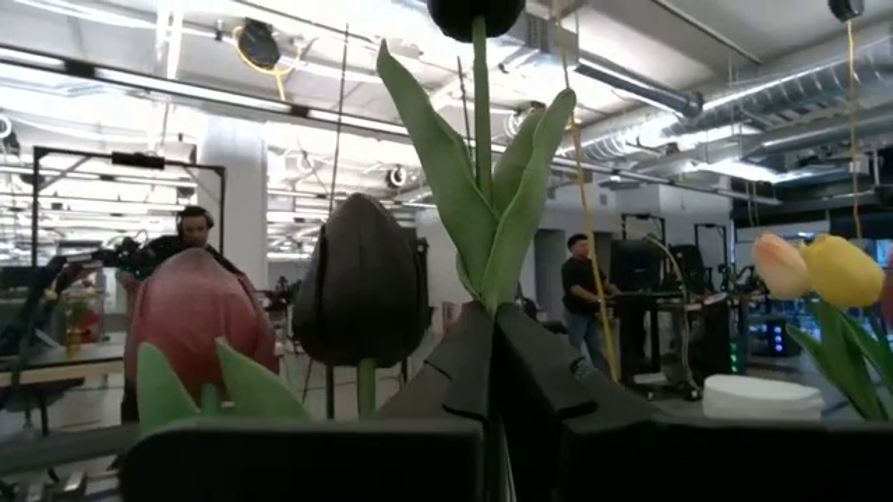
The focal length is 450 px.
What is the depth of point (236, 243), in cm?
360.9
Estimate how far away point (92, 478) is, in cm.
208.2
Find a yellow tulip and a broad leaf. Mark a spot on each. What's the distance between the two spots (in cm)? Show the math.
Yellow tulip: at (844, 271), depth: about 26.4 cm
Broad leaf: at (519, 223), depth: about 11.5 cm
Gap in the image plane: about 21.7 cm
Depth gap = 26.4 - 11.5 = 14.9 cm
Total distance = sqrt(gap in the image plane^2 + depth gap^2) = sqrt(21.7^2 + 14.9^2) = 26.3 cm
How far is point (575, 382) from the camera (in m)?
0.07
